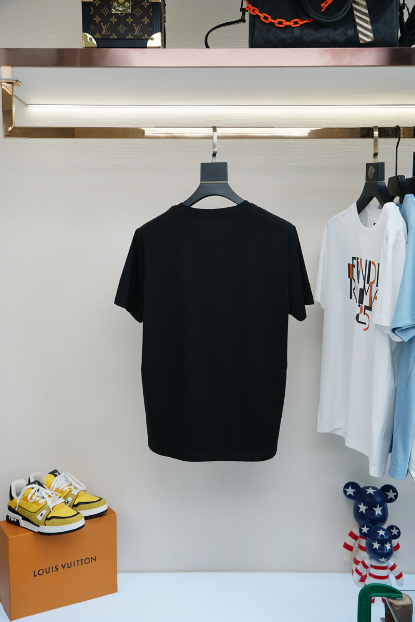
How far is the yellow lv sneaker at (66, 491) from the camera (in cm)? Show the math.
Edge pixels: (35, 472), (101, 514)
Physical size parallel to the image plane ≈ 25.7 cm
Size in pixels = √((101 - 35)² + (514 - 472)²) = 78 px
Focal length ≈ 670 px
Distance from the camera = focal length × physical size / size in pixels = 670 × 25.7 / 78 = 220.8 cm
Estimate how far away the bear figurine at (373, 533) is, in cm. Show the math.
Edge pixels: (355, 481), (362, 586)
Physical size parallel to the image plane ≈ 34.8 cm
Size in pixels = √((362 - 355)² + (586 - 481)²) = 105 px
Distance from the camera = focal length × physical size / size in pixels = 670 × 34.8 / 105 = 222.1 cm
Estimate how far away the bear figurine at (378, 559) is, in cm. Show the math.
Edge pixels: (379, 525), (379, 583)
Physical size parallel to the image plane ≈ 18.1 cm
Size in pixels = 583 - 525 = 58 px
Distance from the camera = focal length × physical size / size in pixels = 670 × 18.1 / 58 = 209.1 cm
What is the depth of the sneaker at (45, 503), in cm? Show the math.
Edge pixels: (9, 496), (84, 523)
Physical size parallel to the image plane ≈ 24.9 cm
Size in pixels = √((84 - 9)² + (523 - 496)²) = 80 px
Distance from the camera = focal length × physical size / size in pixels = 670 × 24.9 / 80 = 208.5 cm
